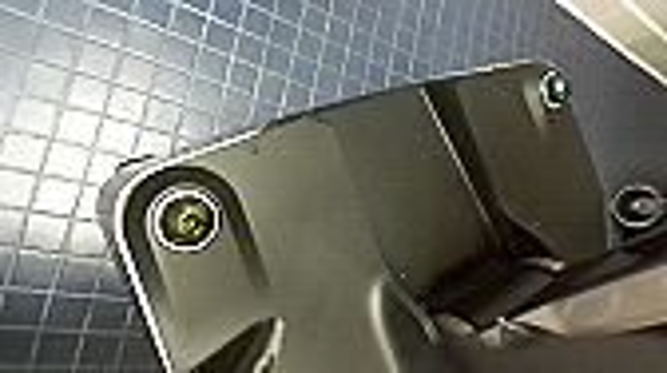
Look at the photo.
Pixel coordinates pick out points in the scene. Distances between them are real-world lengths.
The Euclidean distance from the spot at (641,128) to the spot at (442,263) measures 120 cm.
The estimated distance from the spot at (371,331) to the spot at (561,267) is 24 cm.
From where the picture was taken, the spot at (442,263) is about 45 cm away.
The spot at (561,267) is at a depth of 41 cm.
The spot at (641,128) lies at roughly 117 cm from the camera.
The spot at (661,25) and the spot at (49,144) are 153 cm apart.
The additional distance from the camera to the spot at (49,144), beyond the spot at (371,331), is 14 cm.
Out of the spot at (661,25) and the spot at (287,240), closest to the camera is the spot at (287,240).
